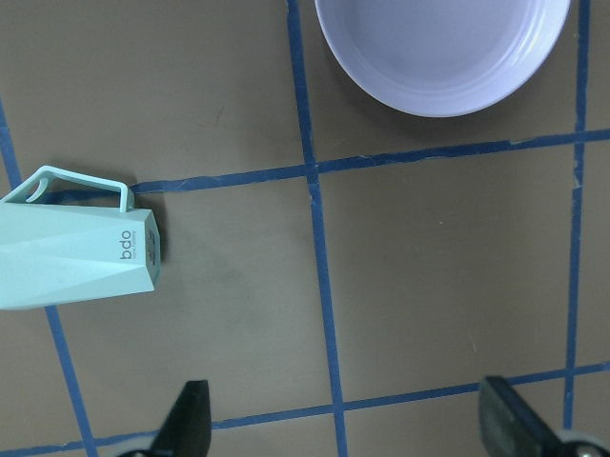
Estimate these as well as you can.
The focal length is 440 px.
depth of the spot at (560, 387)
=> 45.7cm
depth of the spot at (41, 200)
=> 36.4cm
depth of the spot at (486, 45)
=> 36.2cm
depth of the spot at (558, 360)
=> 44.9cm
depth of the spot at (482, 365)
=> 44.2cm
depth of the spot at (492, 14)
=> 35.7cm
